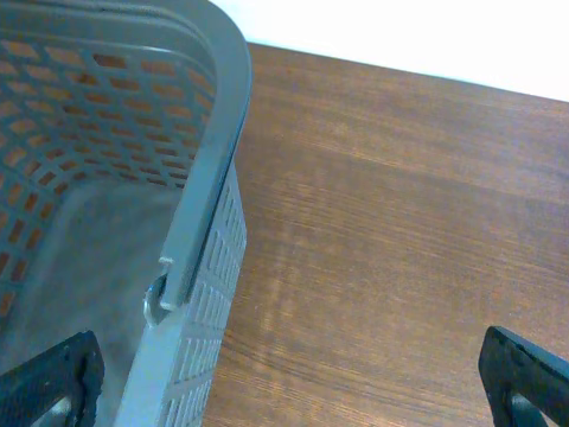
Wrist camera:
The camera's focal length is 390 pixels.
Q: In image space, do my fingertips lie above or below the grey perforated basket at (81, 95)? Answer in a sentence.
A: In the image, the fingertips are below the grey perforated basket at (81, 95).
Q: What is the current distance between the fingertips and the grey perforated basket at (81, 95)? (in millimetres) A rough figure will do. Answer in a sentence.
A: The separation between the fingertips and the grey perforated basket at (81, 95) measures 313 mm.
